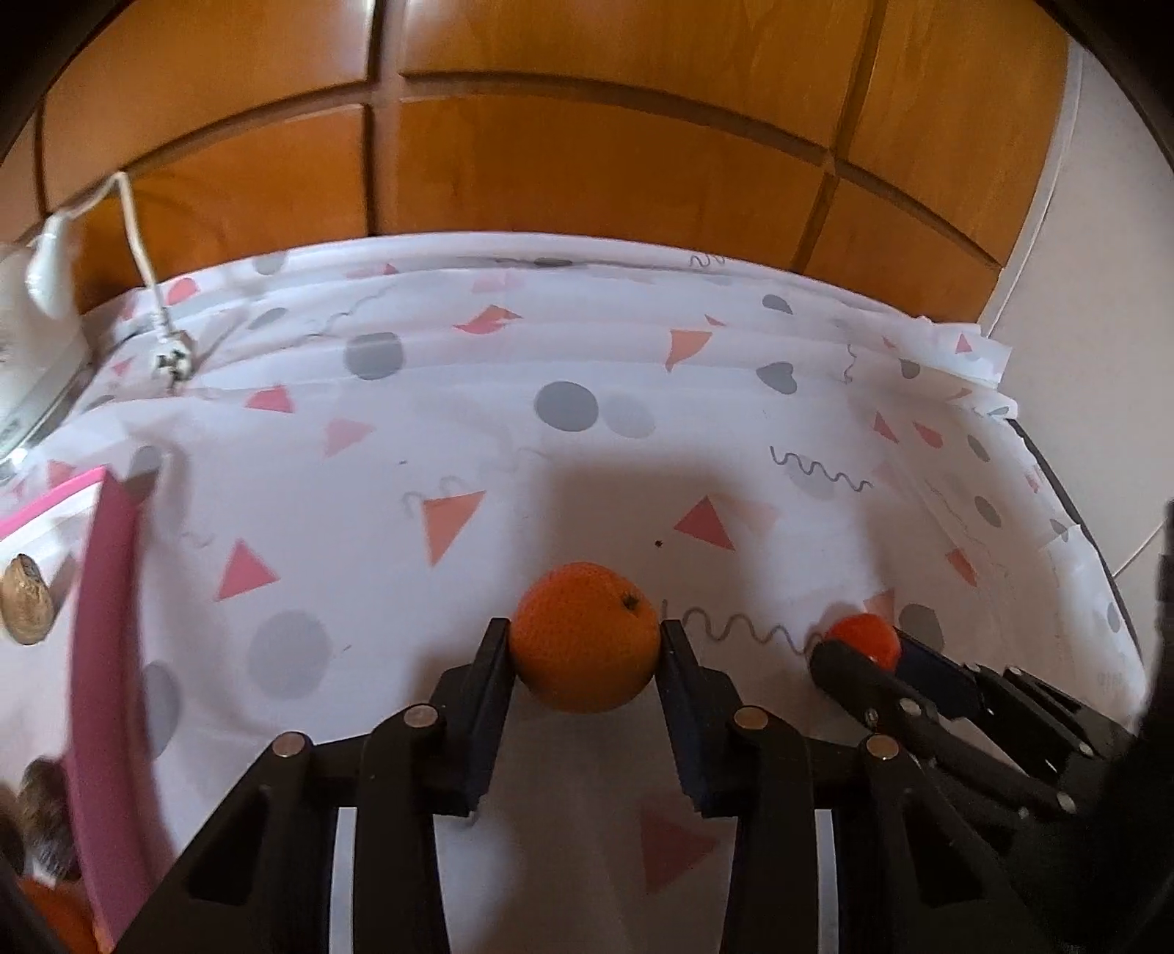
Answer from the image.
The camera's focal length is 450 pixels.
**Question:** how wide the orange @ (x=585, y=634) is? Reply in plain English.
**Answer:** The width of the orange @ (x=585, y=634) is 3.6 cm.

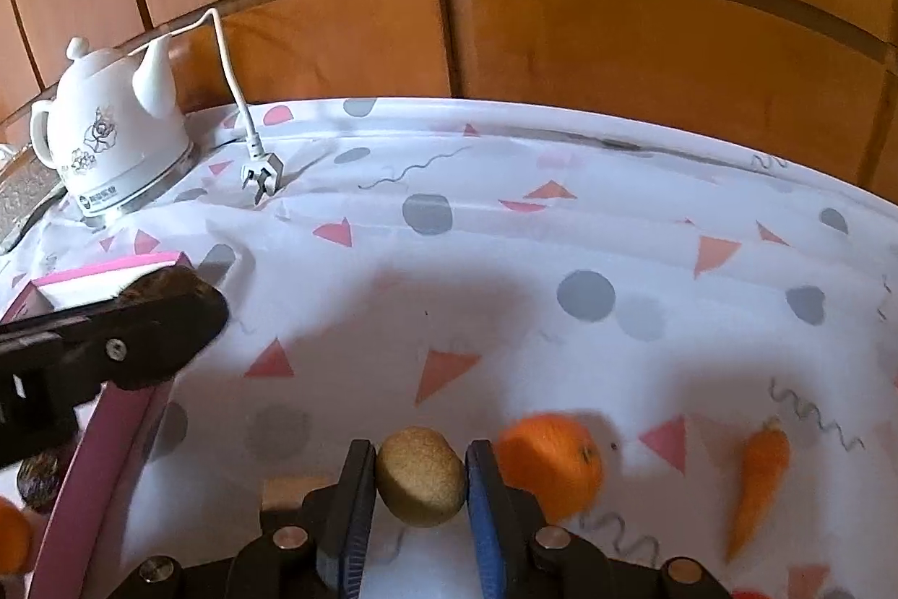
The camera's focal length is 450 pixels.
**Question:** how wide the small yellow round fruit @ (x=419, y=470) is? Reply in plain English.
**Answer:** The width of the small yellow round fruit @ (x=419, y=470) is 2.2 cm.

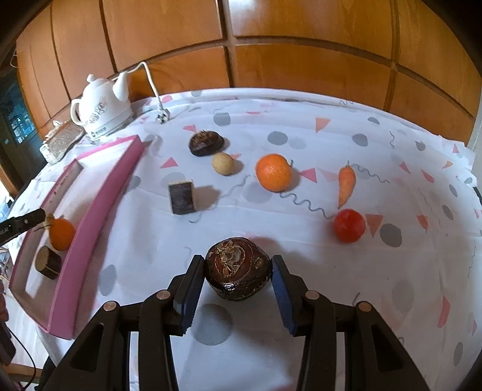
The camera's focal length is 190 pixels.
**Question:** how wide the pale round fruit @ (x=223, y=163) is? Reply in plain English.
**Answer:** The width of the pale round fruit @ (x=223, y=163) is 2.5 cm.

